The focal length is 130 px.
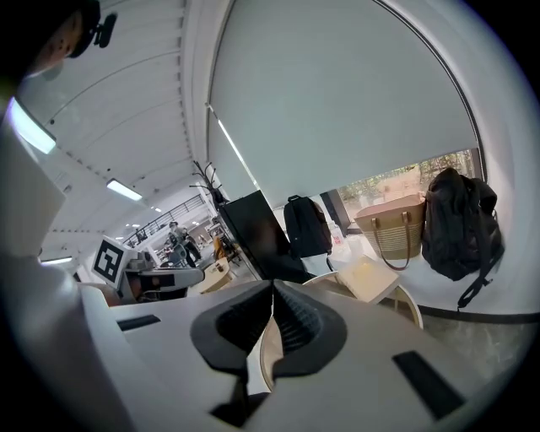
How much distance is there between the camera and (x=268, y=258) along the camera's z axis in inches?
44.69

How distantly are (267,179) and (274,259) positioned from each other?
860 millimetres

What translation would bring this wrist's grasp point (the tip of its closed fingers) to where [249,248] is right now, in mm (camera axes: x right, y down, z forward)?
(-191, 211, 955)

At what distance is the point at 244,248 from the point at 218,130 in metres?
1.882

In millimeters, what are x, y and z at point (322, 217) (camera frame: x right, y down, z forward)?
(409, -2, 1001)

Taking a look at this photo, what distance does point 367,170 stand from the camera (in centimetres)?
58.1

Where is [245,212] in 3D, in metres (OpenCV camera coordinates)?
(-0.235, -0.046, 1.079)

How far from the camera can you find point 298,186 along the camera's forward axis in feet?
3.589

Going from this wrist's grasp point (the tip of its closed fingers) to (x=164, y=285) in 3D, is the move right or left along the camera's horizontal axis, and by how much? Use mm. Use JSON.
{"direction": "left", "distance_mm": 156}

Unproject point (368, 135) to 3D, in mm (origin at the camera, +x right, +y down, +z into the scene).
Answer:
(479, -411, 485)

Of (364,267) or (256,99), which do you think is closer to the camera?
(364,267)

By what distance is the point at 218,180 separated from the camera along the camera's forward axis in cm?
313.8

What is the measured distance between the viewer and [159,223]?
12.931ft

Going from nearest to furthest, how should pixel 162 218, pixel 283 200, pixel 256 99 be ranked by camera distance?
1. pixel 256 99
2. pixel 283 200
3. pixel 162 218

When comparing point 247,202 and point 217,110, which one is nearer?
point 247,202

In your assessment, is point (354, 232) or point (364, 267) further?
point (354, 232)

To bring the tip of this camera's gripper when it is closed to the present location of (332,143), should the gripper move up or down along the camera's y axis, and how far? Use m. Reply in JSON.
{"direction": "up", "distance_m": 0.500}

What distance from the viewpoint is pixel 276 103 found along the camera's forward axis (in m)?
0.779

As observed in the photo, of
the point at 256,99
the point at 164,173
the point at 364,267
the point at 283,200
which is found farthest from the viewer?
the point at 164,173

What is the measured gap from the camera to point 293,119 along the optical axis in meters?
0.766

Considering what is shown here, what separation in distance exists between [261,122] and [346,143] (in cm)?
78.7

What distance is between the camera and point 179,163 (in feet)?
9.898

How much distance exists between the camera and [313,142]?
29.71 inches

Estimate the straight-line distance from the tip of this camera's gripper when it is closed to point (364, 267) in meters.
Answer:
0.591

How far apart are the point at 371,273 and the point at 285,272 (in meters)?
0.883

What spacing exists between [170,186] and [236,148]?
3.596 metres

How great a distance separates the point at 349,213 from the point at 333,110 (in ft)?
2.673
